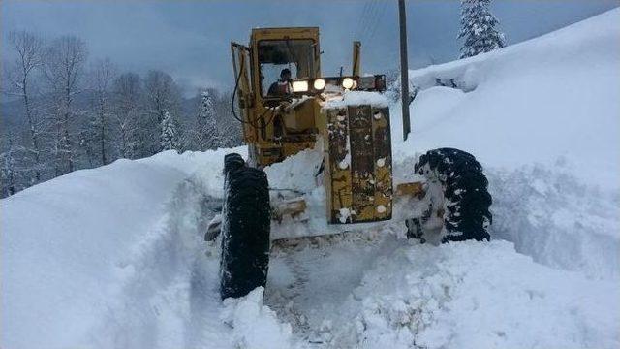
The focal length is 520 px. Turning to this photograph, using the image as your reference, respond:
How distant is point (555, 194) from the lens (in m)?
5.85

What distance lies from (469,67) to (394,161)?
1496 cm

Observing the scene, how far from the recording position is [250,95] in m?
8.06

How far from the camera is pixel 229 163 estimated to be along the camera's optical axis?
30.4 ft

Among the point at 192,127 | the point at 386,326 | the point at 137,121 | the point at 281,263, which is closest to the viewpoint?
the point at 386,326

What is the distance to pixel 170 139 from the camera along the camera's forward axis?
157 feet

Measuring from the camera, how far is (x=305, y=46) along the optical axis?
8.10 meters

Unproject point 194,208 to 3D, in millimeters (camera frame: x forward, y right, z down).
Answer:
(8664, -1921, 571)

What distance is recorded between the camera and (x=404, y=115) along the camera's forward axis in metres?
19.3

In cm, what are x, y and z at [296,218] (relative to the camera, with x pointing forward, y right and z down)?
(519, -13, 44)

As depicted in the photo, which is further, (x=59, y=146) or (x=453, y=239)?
(x=59, y=146)

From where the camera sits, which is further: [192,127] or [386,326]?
[192,127]

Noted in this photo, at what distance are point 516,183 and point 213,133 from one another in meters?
47.8

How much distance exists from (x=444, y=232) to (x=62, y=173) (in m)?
39.1

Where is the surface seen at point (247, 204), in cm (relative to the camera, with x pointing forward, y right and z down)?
(483, -58, 27)

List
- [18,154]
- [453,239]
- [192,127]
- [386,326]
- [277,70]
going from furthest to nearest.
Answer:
[192,127]
[18,154]
[277,70]
[453,239]
[386,326]

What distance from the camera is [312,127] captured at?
20.2ft

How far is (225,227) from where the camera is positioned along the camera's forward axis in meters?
5.07

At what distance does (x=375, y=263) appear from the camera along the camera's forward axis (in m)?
5.75

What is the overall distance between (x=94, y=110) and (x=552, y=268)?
148 feet

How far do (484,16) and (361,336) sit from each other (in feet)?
116

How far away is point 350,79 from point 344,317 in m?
2.42

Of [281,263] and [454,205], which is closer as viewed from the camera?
[454,205]
